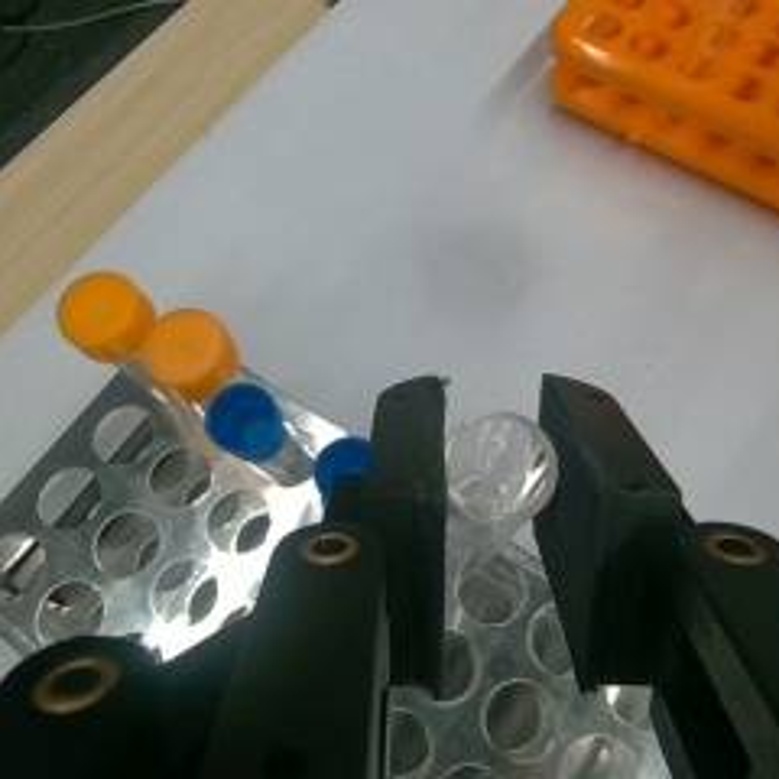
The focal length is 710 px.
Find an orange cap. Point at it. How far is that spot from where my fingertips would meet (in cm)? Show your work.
Where the fingertips would meet: pixel (489, 430), depth ≈ 11.2 cm
Orange cap: pixel (189, 345), depth ≈ 16.5 cm
Forward = object depth - fingertip depth = 16.5 - 11.2 = 5.3 cm
Right of the fingertips ≈ -6.5 cm
Down from the fingertips ≈ -1.7 cm
Total distance = √(forward² + right² + down²) = √(5.3² + (-6.5)² + (-1.7)²) = 8.6 cm
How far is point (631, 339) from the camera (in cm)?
30.1
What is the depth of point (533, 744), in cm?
17.6
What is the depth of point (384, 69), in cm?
36.8
